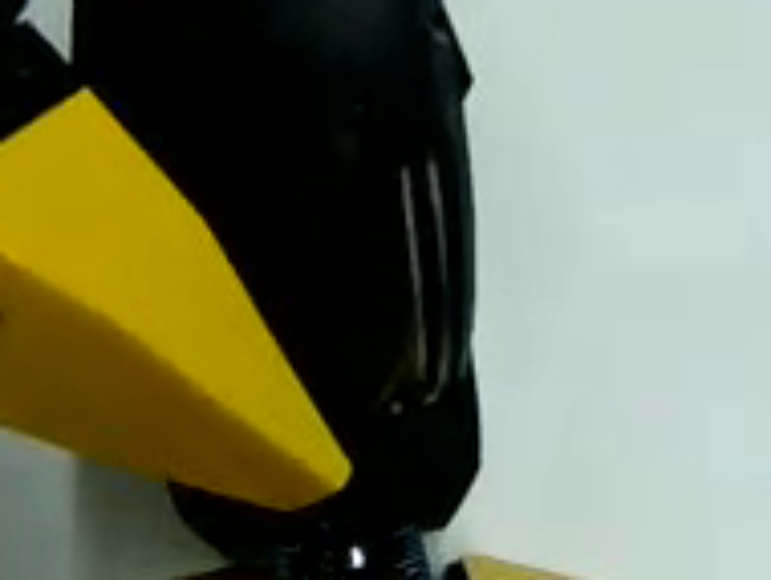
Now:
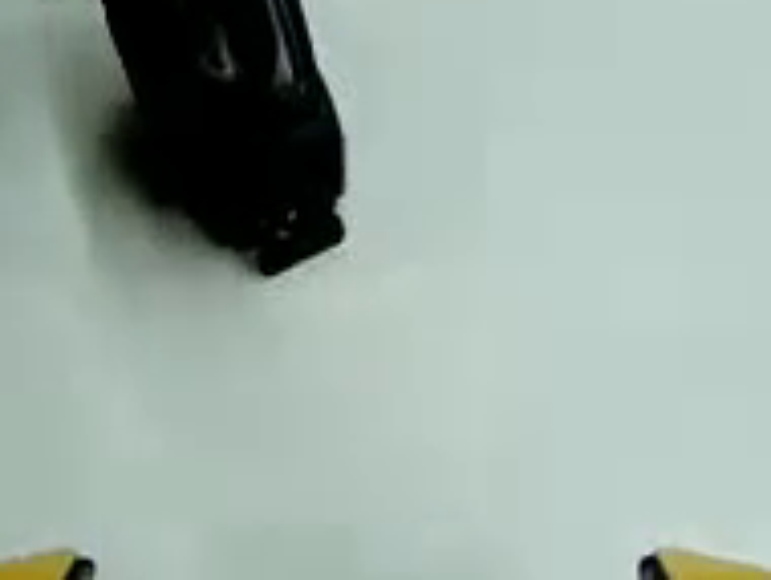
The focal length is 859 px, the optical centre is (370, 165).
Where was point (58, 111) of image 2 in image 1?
hidden
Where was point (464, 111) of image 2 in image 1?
[680, 367]
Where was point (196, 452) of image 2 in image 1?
out of view
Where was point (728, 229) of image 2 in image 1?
out of view
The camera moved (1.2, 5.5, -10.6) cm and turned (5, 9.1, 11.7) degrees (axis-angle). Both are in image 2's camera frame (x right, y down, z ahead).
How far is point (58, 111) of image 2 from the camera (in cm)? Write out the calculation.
Match in image 1: hidden, so can't triangulate
Depth by eye: about 27.6 cm
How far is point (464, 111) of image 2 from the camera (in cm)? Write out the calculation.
Match in image 1: (680, 367)
Lens distortion: too large to triangulate
Depth by eye: about 25.4 cm
